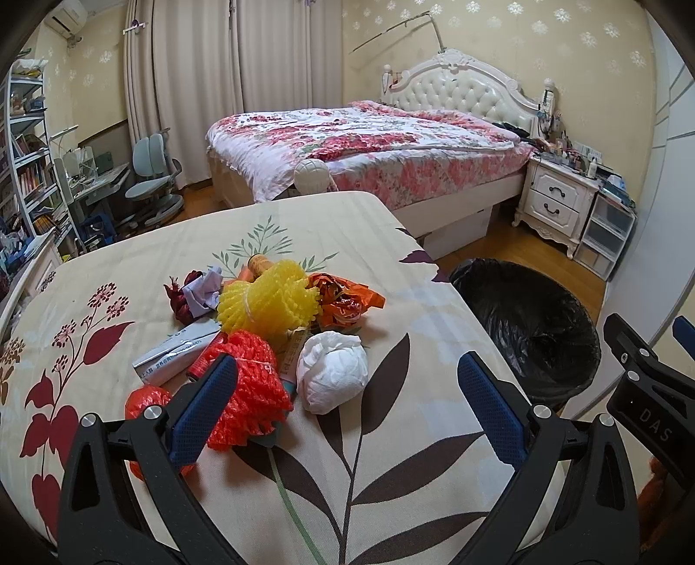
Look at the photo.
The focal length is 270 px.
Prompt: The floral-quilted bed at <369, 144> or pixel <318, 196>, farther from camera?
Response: floral-quilted bed at <369, 144>

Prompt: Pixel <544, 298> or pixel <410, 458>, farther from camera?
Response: pixel <544, 298>

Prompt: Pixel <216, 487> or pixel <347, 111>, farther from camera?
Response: pixel <347, 111>

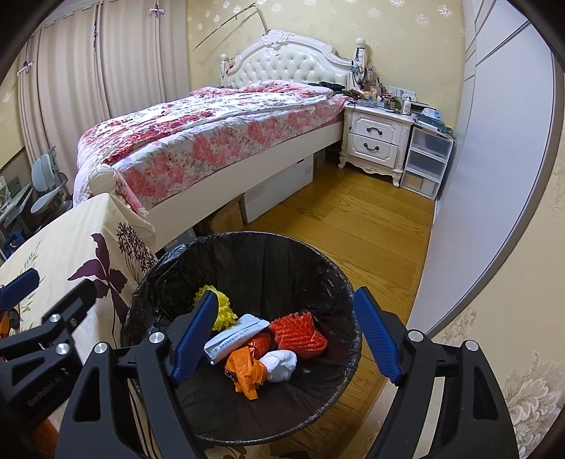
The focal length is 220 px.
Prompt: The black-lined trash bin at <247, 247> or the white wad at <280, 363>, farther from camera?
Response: black-lined trash bin

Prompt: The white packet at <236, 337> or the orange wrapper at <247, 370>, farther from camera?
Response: white packet

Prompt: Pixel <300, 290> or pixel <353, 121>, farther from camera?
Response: pixel <353, 121>

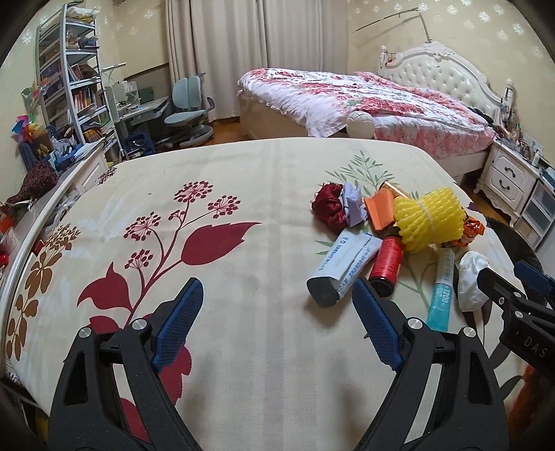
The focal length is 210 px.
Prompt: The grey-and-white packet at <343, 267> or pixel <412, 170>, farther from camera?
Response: pixel <412, 170>

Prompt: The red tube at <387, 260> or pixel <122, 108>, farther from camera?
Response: pixel <122, 108>

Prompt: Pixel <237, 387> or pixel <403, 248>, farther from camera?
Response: pixel <403, 248>

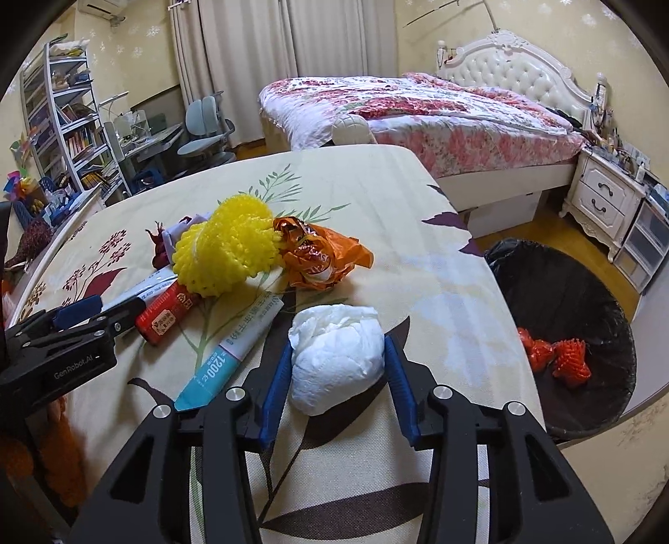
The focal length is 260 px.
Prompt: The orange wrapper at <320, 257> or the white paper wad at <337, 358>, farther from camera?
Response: orange wrapper

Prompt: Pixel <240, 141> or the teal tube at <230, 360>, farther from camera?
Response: pixel <240, 141>

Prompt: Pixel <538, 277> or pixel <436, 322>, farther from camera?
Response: pixel <538, 277>

